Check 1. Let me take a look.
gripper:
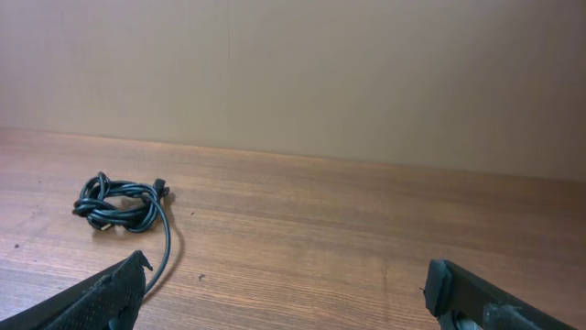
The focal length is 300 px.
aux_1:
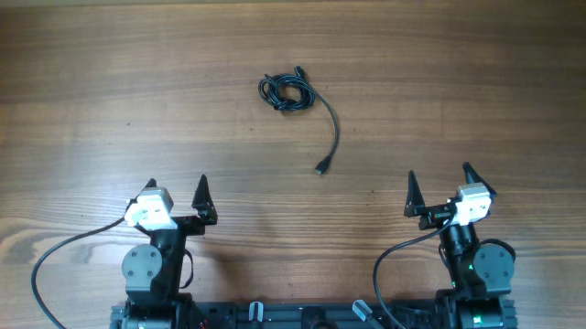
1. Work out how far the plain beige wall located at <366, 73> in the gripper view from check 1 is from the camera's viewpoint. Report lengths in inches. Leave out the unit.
21.8
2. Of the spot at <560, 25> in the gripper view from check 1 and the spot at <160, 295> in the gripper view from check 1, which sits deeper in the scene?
spot at <560, 25> in the gripper view from check 1
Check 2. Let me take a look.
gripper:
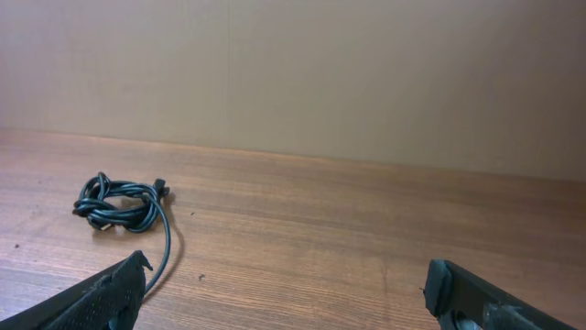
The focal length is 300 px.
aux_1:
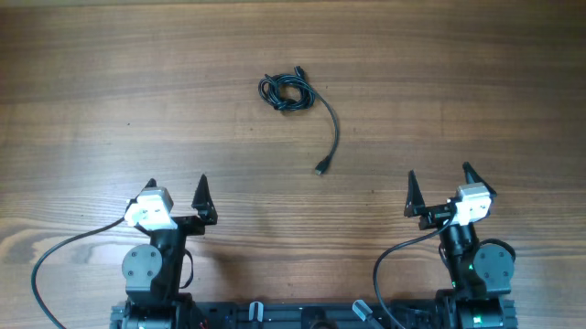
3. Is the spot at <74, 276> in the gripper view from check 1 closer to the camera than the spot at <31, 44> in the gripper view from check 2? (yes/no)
Yes.
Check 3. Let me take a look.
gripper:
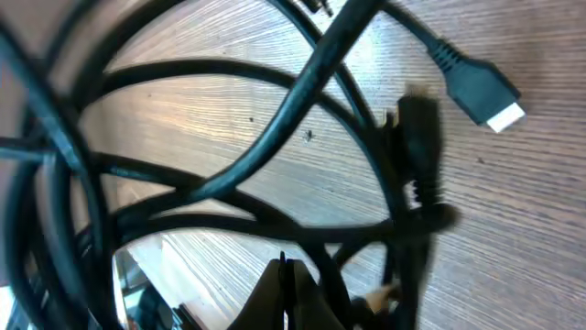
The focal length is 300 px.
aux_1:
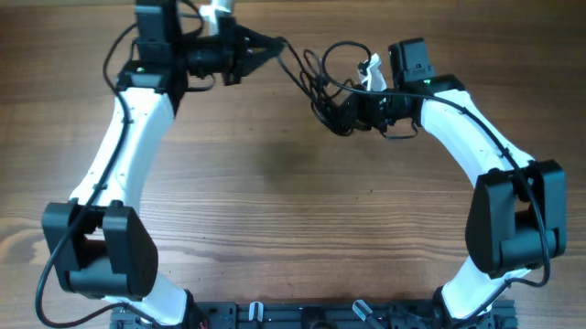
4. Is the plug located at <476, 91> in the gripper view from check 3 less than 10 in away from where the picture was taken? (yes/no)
Yes.
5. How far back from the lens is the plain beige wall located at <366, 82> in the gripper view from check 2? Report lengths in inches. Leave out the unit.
22.1
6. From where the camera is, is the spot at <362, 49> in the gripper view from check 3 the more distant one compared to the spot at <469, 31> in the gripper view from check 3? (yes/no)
Yes.
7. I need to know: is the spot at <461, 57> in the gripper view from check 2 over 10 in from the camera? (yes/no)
Yes.
